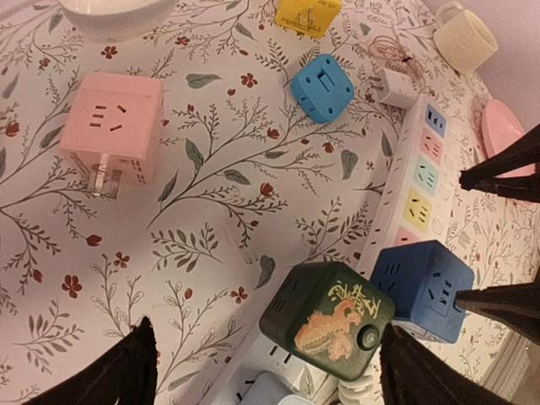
If you set aside whichever of the dark green cube at (326,315) and the white charger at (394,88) is farther from the camera, is the white charger what remains?
Options: yes | no
no
Of the white charger and the dark green cube at (326,315), is the white charger the one that isn't nearer the camera?
Options: no | yes
yes
To separate the white charger from the gripper, is it good advice to move the white charger toward the camera image's left?
Options: no | yes
no
If I widen the canvas only on the side where the white charger lies relative to the gripper, do I extend the right or left edge?
Options: right | left
right
If the small light-blue cube at (321,88) switched sides relative to the gripper, would it end up on the camera's left?
Options: no | yes
yes
